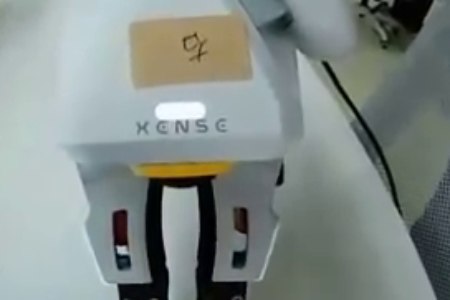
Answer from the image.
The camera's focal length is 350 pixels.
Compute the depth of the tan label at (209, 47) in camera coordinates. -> Maybe 7.0 cm.
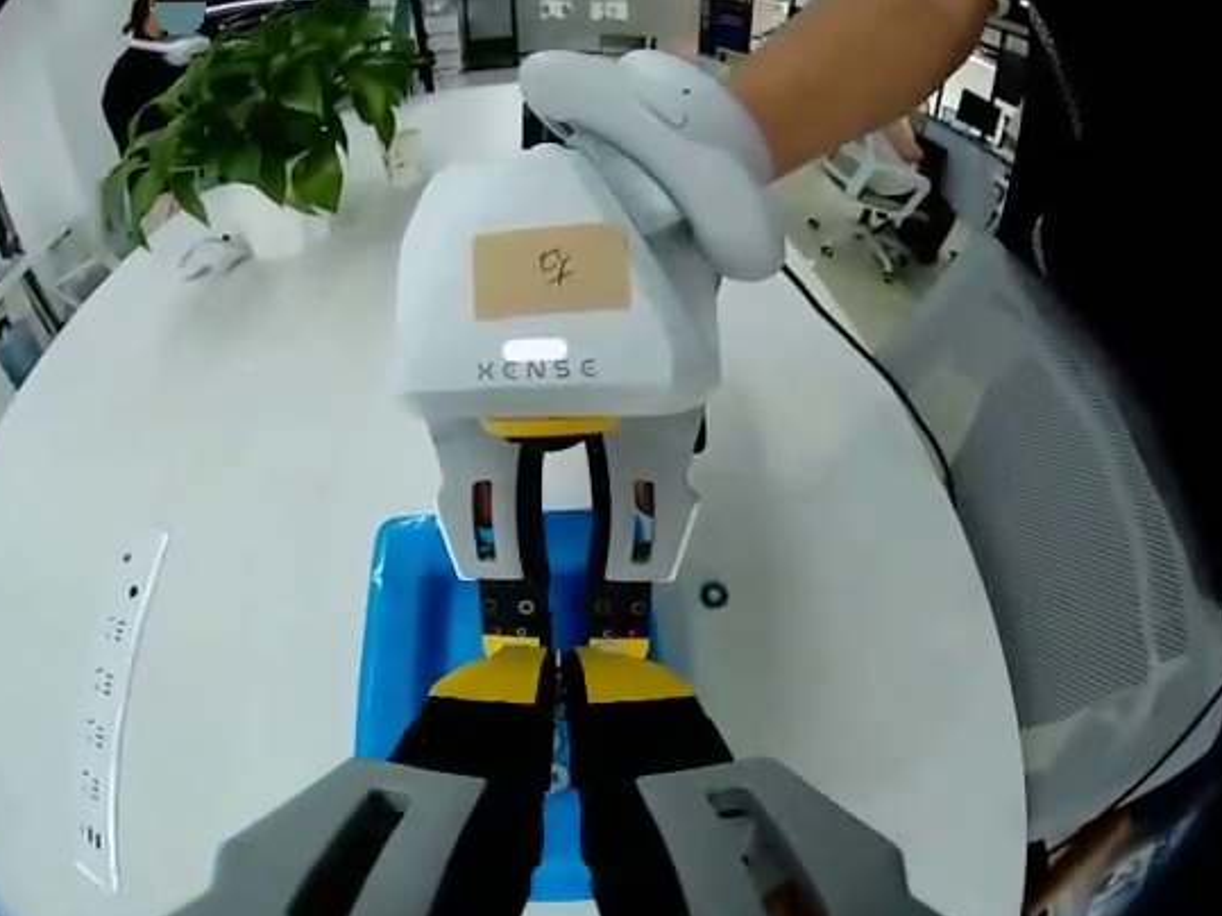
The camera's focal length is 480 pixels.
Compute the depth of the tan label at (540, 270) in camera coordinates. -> Maybe 7.5 cm.
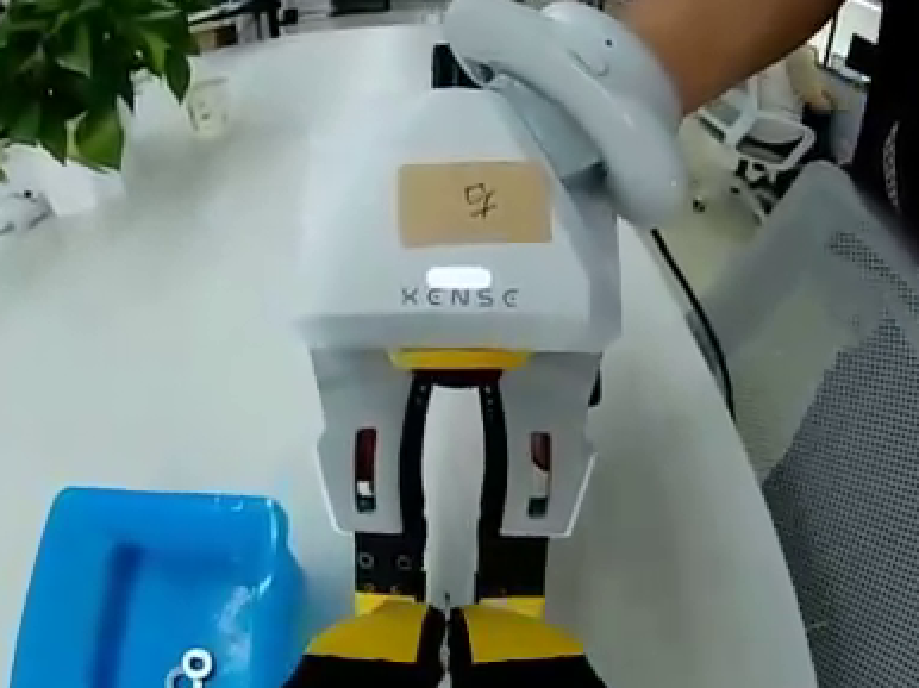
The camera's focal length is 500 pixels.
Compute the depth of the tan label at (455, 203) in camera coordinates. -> Maybe 8.1 cm.
